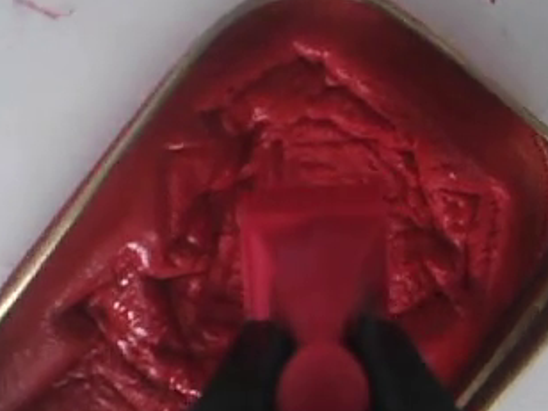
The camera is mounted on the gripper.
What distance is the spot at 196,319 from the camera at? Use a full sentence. The camera sees the spot at 196,319 at a depth of 17 cm.
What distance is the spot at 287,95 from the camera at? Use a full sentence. The camera sees the spot at 287,95 at a depth of 16 cm.
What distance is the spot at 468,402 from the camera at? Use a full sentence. The camera sees the spot at 468,402 at a depth of 17 cm.
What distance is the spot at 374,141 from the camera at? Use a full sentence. The camera sees the spot at 374,141 at a depth of 16 cm.
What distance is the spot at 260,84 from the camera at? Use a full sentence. The camera sees the spot at 260,84 at a depth of 16 cm.
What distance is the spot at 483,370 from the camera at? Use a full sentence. The camera sees the spot at 483,370 at a depth of 17 cm.
